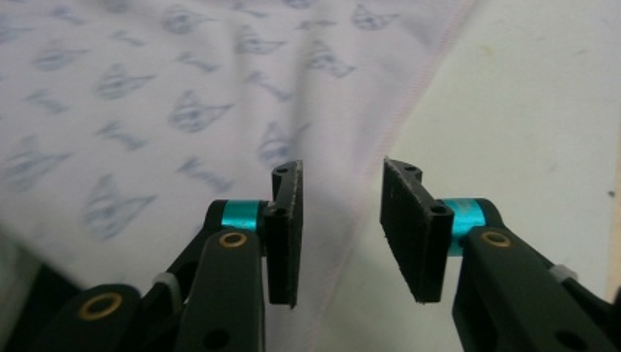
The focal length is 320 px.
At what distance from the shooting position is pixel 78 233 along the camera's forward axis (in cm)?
13.2

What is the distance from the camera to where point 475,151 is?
0.150 m

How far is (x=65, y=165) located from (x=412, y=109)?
0.567 ft

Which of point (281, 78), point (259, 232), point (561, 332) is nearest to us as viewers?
point (561, 332)

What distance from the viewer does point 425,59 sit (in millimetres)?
185

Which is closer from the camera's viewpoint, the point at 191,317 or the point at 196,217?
the point at 191,317

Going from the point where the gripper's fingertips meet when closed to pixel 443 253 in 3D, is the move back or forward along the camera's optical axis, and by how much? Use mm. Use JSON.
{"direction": "back", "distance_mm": 41}

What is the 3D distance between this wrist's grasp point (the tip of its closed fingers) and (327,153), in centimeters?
4.2

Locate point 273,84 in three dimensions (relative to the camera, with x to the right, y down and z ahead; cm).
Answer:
(-2.0, -5.1, 17.7)

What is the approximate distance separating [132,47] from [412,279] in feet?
0.687

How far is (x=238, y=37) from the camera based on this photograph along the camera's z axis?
0.200m

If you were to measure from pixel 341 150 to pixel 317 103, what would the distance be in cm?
3.3

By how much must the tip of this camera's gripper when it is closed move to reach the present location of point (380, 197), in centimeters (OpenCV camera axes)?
(2.1, 0.3, 2.6)

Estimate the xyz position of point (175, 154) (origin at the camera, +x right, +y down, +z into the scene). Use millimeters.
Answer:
(-65, -10, 152)

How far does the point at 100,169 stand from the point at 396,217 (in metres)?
0.137

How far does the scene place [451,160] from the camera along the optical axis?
147 mm

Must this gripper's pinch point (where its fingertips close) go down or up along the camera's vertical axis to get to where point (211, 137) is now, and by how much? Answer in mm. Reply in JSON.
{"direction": "up", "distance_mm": 26}

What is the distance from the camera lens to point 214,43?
0.649 feet

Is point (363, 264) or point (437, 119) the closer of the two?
point (363, 264)

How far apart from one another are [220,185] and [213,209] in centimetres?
6.3

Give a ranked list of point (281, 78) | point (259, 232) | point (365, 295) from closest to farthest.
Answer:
point (259, 232)
point (365, 295)
point (281, 78)

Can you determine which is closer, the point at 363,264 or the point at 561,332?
the point at 561,332

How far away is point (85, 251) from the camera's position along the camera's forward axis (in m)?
0.128

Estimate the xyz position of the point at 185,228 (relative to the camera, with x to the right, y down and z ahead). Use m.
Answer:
(-0.052, 0.022, 0.132)

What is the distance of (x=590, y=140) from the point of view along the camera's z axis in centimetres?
15.3

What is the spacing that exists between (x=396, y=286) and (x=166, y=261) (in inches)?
3.50

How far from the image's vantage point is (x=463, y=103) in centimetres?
16.6
